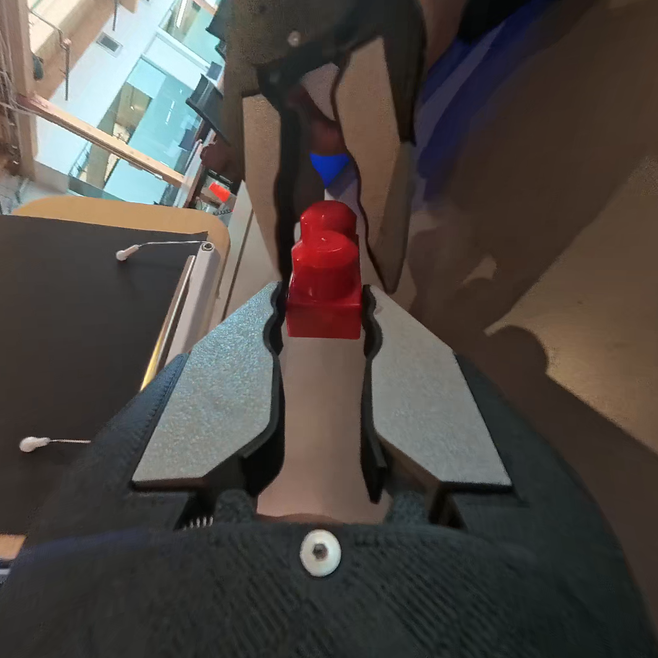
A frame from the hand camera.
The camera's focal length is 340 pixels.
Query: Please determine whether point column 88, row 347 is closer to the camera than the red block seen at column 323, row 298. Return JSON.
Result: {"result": false}
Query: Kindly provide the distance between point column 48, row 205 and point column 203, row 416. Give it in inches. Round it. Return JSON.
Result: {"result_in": 17}
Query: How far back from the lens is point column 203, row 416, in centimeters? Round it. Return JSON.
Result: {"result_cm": 8}
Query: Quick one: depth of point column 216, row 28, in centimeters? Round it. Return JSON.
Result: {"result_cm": 163}
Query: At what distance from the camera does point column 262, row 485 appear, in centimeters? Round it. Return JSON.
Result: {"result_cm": 8}
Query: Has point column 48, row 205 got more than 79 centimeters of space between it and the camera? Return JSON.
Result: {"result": false}
